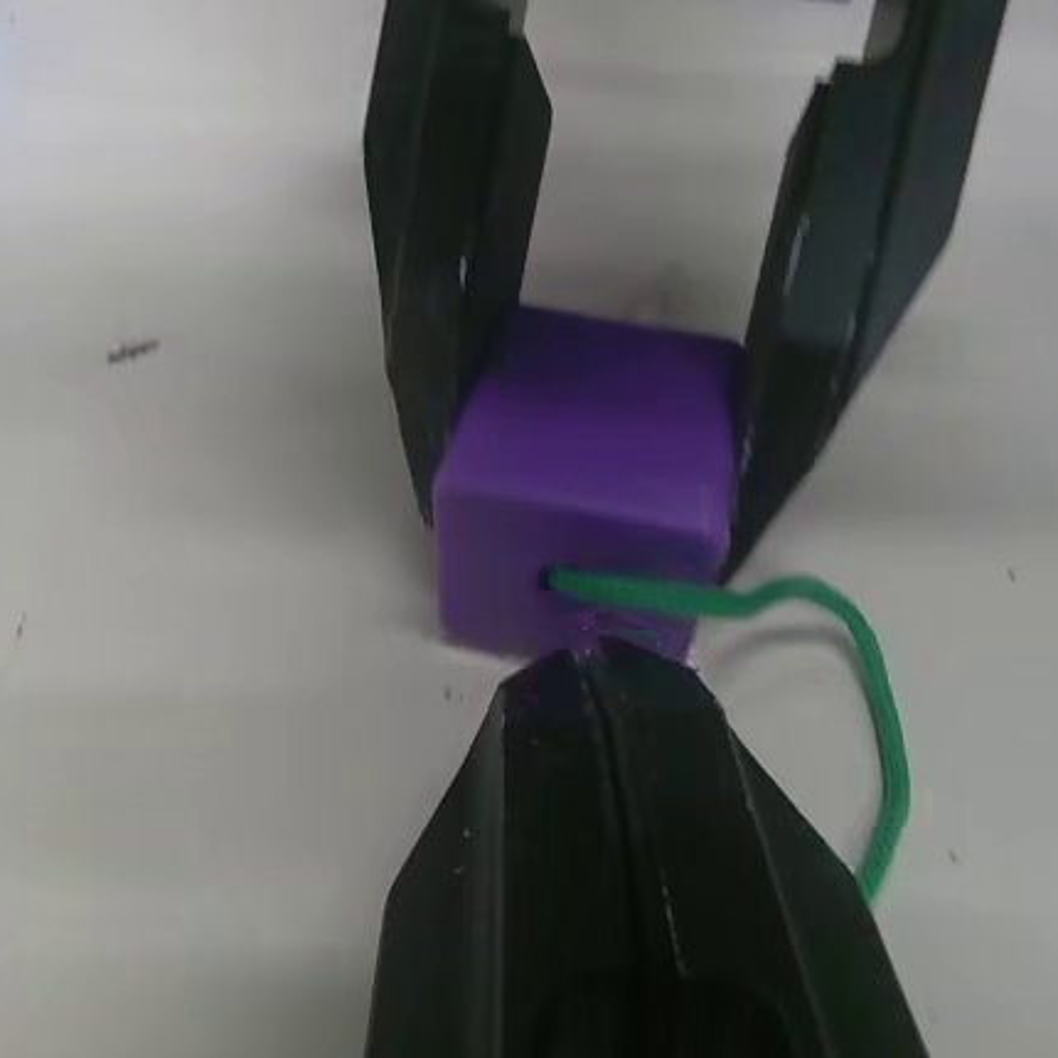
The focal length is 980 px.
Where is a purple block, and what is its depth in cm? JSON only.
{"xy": [589, 456], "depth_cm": 10.1}
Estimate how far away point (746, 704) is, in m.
0.116
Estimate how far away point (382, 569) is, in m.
0.124
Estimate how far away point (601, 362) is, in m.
0.111
